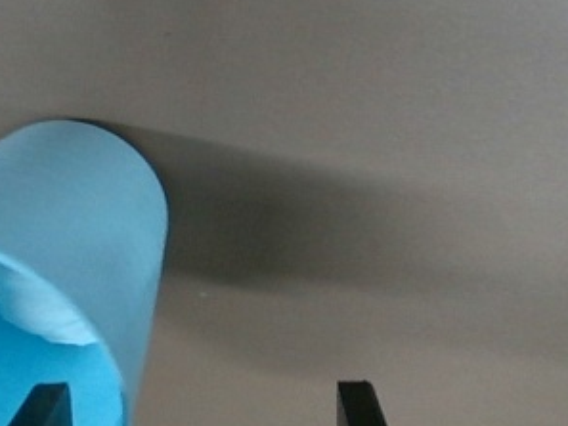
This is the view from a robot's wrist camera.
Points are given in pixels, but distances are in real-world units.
How much distance lies between the spot at (176,44) and the spot at (436,245), point to point? Reply in plain English.
The distance of the spot at (176,44) from the spot at (436,245) is about 0.094 meters.
How much distance lies between the spot at (228,201) and the spot at (79,18), point to point? Reply in plain English.
The distance of the spot at (228,201) from the spot at (79,18) is about 0.067 meters.
How much distance lies between the spot at (144,237) and the spot at (44,228), point to point? Reply in plain English.
The distance of the spot at (144,237) from the spot at (44,228) is about 0.041 meters.
Has the spot at (176,44) got more than 0.3 meters of space between it and the camera?
no
